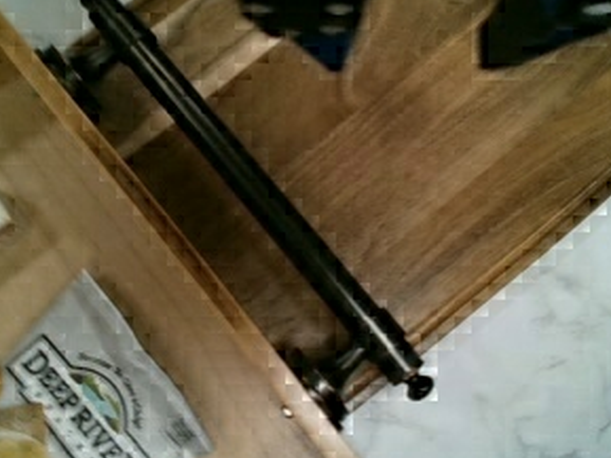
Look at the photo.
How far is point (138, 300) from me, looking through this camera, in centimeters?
40.0 centimeters
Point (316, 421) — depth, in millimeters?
311 millimeters
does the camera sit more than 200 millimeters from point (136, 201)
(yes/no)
Yes
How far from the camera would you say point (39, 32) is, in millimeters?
454 millimeters
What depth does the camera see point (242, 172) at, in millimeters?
360 millimeters
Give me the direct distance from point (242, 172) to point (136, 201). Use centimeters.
6.2 centimeters
